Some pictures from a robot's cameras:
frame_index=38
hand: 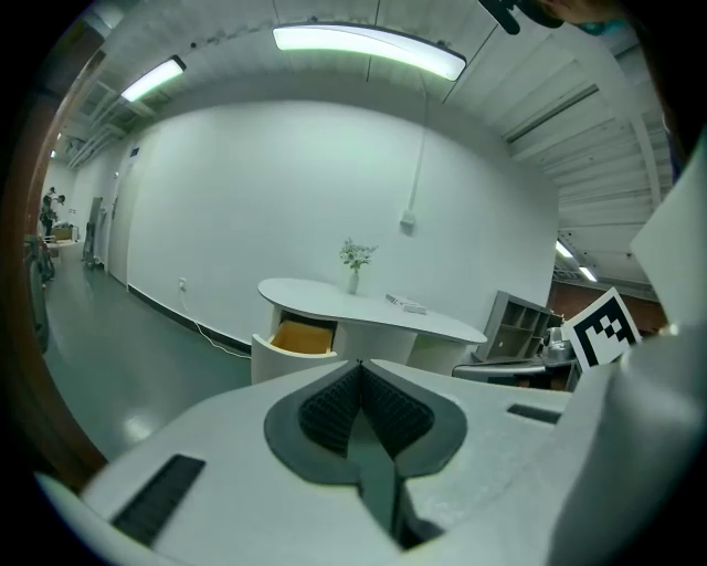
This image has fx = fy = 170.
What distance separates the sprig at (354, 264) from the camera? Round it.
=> about 94 cm
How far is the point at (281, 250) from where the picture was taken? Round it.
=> about 112 cm
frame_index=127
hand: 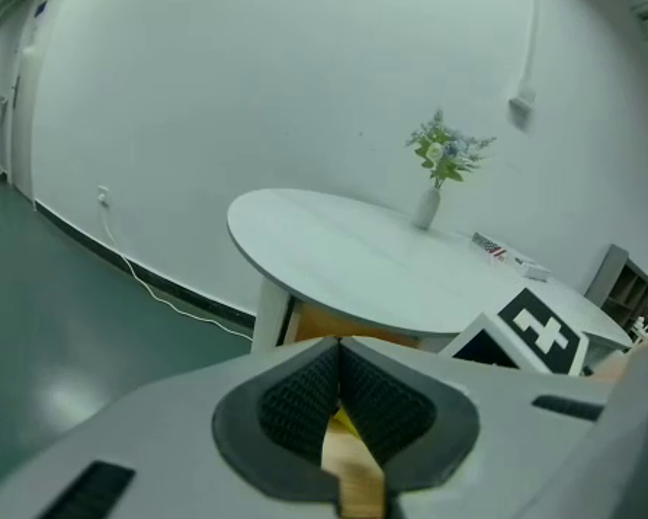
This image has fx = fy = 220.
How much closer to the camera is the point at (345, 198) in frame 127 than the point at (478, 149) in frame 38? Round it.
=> 40 cm
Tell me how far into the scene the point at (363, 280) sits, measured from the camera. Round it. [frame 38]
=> about 117 cm
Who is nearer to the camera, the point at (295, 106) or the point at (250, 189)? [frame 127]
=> the point at (295, 106)
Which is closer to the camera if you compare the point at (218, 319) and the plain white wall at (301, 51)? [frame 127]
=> the plain white wall at (301, 51)
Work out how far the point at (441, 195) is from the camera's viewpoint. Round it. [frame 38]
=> about 113 cm
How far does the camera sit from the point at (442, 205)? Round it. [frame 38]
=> about 114 cm
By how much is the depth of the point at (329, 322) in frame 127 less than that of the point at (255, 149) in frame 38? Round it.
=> 61 cm
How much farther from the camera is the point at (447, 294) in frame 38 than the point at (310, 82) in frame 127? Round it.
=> 62 cm
